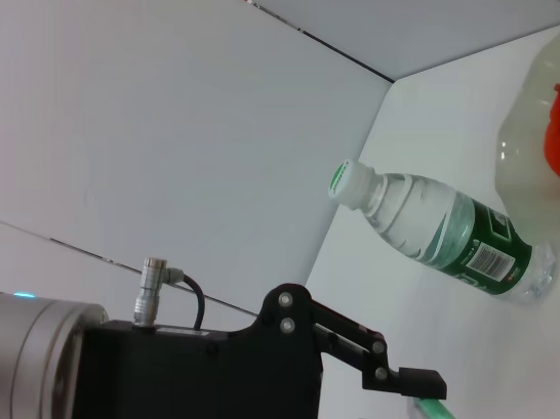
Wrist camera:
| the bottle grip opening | 0.057 metres |
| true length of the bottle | 0.182 metres |
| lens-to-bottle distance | 0.430 metres |
